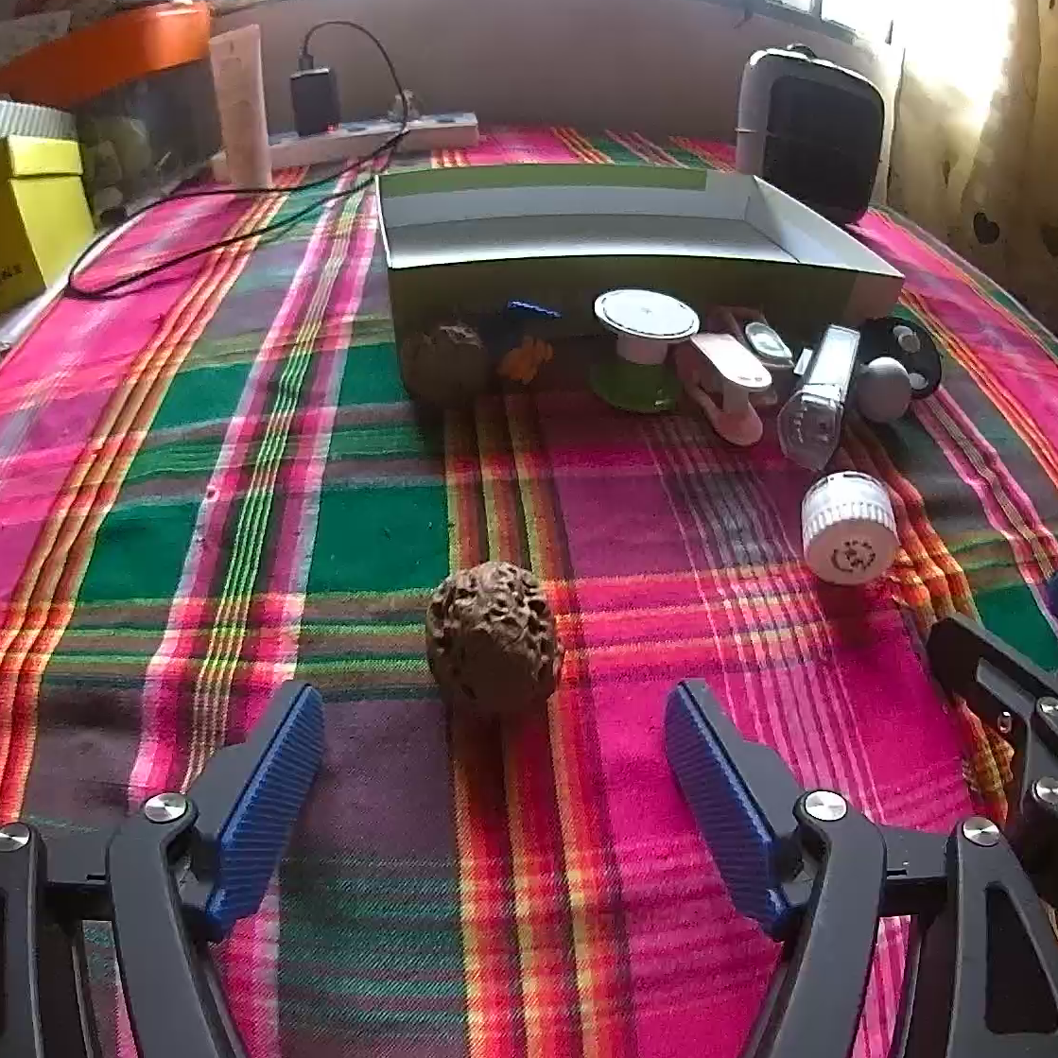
Between the charger and the white-topped green spool, which would max() with key set to pixel x return, the white-topped green spool or the charger?
the white-topped green spool
A gripper starting at the camera moves straight at a fixed speed. Which of the white-topped green spool or the brown pitted walnut takes less time to reach?
the brown pitted walnut
If the white-topped green spool were shoved straight away from the white ribbed jar, which way would it slide in the camera's view, right or left?
left
Moving a pointer leftward across the image, is the cream tube reached after the white ribbed jar?
yes
When painting this scene from back to front, would the charger be painted before the brown pitted walnut?
yes
Which side of the frame, left or right, would you cut away to lose the brown pitted walnut while keeping the charger?
right
